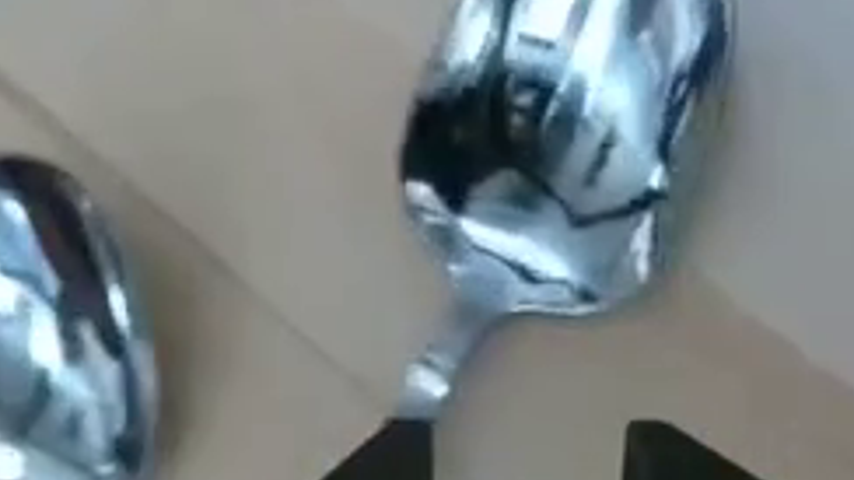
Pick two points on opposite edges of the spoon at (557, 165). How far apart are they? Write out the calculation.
Actual size ≈ 3.6 cm
Edge pixels: (411, 121), (673, 200)
Apparent size = sqrt((673 - 411)^2 + (200 - 121)^2) = 274 px
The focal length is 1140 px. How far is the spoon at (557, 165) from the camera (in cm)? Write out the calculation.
Depth = focal length * actual size / apparent size = 1140 * 3.6 / 274 = 15.0 cm
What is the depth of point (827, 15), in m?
0.147
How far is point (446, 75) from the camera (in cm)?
15.2
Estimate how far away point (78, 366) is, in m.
0.170
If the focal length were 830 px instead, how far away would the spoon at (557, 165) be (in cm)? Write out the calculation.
Depth = focal length * actual size / apparent size = 830 * 3.6 / 274 = 10.9 cm
